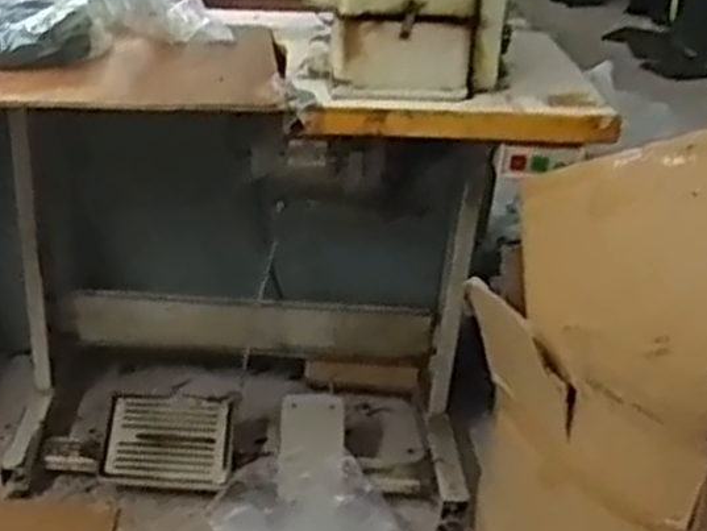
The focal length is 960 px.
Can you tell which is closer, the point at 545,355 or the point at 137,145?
the point at 545,355

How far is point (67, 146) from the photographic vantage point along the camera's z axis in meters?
1.763

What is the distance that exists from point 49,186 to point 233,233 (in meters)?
0.383

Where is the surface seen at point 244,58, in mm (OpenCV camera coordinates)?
(-171, -315, 1498)

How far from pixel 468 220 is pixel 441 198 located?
0.059 m

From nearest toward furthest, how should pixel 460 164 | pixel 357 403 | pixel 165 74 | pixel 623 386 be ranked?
pixel 623 386
pixel 165 74
pixel 460 164
pixel 357 403

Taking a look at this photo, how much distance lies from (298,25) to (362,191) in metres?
0.307

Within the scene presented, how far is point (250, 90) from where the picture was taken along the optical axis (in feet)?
4.515

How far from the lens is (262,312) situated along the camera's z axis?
6.198 feet

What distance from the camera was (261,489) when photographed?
5.421ft

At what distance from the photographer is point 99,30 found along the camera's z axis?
147.9cm

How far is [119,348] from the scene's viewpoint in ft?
6.275

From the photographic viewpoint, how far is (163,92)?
1368 mm

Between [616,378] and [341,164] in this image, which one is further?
[341,164]

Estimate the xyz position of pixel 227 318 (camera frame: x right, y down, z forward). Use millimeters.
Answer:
(-251, 103, 1888)

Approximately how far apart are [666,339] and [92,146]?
106.4cm

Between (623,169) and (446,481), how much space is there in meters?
0.696

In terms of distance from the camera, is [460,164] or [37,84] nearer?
[37,84]

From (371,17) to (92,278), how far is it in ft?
2.770

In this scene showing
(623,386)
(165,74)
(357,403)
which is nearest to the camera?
(623,386)

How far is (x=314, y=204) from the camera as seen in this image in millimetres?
1830

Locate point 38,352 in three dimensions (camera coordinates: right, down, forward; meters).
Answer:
(-0.604, 0.164, 1.780)

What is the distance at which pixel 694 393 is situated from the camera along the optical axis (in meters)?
1.191
